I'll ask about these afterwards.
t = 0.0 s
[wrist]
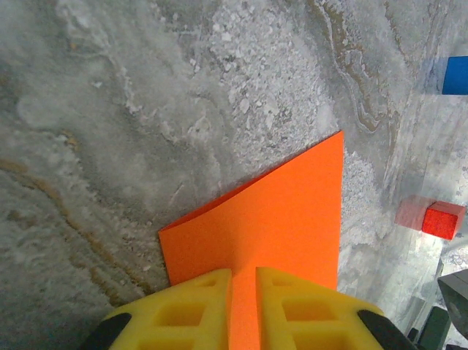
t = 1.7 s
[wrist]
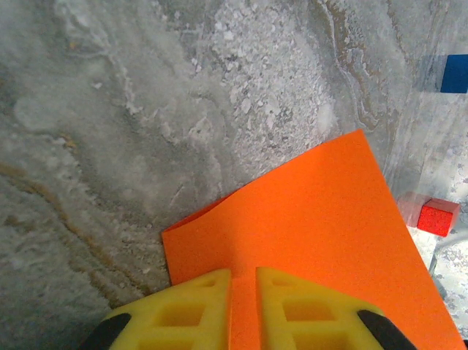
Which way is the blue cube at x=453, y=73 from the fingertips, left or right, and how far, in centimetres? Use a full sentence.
Measured left/right from the fingertips, the blue cube at x=453, y=73 sits 18 cm right.
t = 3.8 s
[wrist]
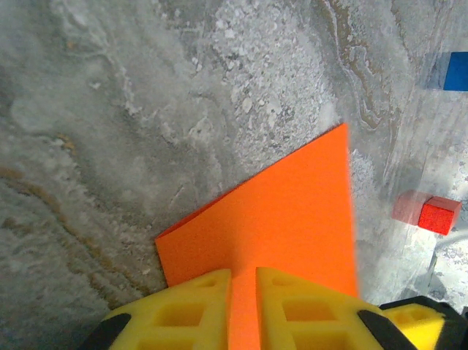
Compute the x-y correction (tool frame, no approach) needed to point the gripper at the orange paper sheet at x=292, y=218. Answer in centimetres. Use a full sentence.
For the TCP to aim directly at the orange paper sheet at x=292, y=218, the required in-plane correction is 2 cm right and 1 cm up.
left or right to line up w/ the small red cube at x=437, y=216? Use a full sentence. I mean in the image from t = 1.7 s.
With respect to the fingers, the small red cube at x=437, y=216 is located on the right.
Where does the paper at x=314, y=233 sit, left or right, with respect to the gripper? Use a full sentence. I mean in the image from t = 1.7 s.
Horizontally, the paper at x=314, y=233 is offset from the gripper to the right.
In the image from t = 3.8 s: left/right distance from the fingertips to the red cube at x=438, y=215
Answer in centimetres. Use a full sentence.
Measured sideways from the fingers, the position of the red cube at x=438, y=215 is 22 cm right.
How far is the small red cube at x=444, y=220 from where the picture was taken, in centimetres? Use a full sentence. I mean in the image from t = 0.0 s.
The distance between the lens and the small red cube at x=444, y=220 is 32 cm.
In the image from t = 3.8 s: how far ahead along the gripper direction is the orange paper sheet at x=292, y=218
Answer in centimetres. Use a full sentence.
The approach depth from the fingertips to the orange paper sheet at x=292, y=218 is about 3 cm.
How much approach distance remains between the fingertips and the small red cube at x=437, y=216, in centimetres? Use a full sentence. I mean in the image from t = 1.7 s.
The fingertips would come level with the small red cube at x=437, y=216 after a forward move of 20 cm.
